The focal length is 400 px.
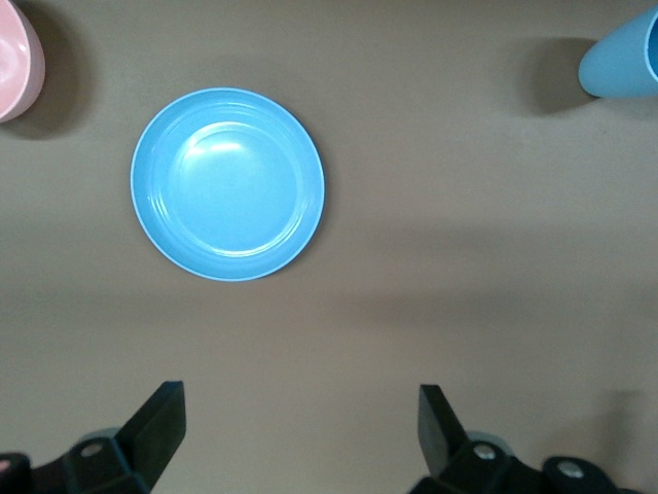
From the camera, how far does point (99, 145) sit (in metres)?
0.419

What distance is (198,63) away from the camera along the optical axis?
0.406 m

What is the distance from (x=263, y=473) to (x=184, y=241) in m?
0.318

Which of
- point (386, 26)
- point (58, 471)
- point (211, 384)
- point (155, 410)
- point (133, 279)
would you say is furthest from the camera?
point (211, 384)

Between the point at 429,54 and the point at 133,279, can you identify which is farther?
the point at 133,279

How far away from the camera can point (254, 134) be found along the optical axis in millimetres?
415

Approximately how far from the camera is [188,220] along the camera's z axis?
43.0cm

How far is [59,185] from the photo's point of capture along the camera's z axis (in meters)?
0.425

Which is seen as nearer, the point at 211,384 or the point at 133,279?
the point at 133,279

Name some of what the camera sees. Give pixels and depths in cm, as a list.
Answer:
- blue plate (227, 184): 42.5 cm

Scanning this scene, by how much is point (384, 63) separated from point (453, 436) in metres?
0.389

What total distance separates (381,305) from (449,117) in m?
0.222

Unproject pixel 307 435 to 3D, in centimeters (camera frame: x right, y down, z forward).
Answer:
(-3.0, 23.7, 50.1)

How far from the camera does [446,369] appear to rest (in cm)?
48.9

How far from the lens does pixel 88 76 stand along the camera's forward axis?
1.327ft

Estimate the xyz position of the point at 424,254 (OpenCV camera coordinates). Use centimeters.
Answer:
(10.6, 0.7, 45.7)

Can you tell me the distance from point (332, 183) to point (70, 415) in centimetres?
42.5

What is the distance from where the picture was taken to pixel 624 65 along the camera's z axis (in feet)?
1.164
